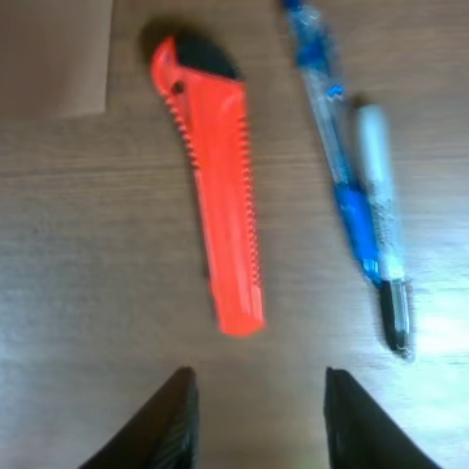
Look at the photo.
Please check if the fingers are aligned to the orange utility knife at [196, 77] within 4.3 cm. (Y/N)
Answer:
N
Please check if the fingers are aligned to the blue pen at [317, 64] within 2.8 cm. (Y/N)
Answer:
N
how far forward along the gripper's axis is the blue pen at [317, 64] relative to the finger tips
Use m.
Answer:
0.125 m from the fingertips.
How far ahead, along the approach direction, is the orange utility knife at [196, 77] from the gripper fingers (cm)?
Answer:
Still 11.7 cm.
